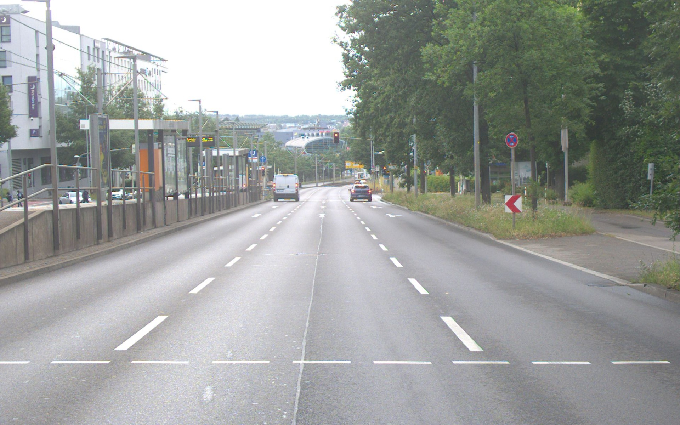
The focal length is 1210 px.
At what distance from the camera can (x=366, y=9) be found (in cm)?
4415

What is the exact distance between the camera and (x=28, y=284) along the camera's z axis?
18713mm

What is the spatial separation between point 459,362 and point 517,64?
1098 inches

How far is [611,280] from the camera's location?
20.2 m

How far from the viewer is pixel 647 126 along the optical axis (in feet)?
157

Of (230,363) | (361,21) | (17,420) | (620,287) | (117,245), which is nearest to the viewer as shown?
(17,420)

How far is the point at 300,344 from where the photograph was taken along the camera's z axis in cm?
1200

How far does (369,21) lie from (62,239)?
892 inches

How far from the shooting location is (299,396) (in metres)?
9.06

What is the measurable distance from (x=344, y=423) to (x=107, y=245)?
70.1ft

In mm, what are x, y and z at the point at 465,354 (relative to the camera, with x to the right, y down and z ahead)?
(1184, 1348, 11270)

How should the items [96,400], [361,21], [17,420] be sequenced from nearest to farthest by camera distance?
[17,420], [96,400], [361,21]

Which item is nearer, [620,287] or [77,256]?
[620,287]

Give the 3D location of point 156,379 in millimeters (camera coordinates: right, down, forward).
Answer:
(-1464, 1377, 9803)

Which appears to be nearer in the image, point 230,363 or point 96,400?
point 96,400

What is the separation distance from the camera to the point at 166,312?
14.7 meters

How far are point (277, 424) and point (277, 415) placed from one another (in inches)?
10.0

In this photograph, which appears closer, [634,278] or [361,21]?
[634,278]

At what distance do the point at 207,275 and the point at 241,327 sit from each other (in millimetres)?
7698

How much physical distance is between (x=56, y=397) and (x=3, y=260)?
37.7ft

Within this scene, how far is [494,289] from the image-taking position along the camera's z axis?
1834cm

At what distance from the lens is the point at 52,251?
23.6 metres

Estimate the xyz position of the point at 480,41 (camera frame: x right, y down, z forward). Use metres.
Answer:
(4.17, -4.85, 35.47)
